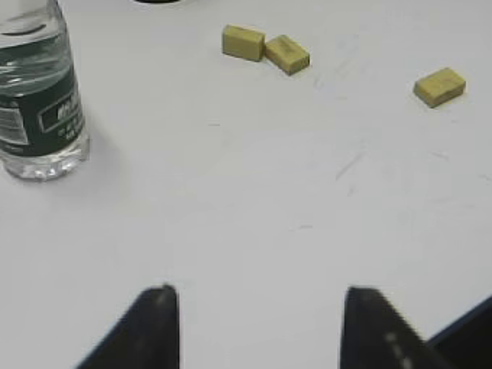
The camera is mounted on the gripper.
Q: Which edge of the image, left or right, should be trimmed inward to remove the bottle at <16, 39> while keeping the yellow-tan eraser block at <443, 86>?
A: Left.
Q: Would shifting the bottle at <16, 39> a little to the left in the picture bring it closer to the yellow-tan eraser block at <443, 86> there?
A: No.
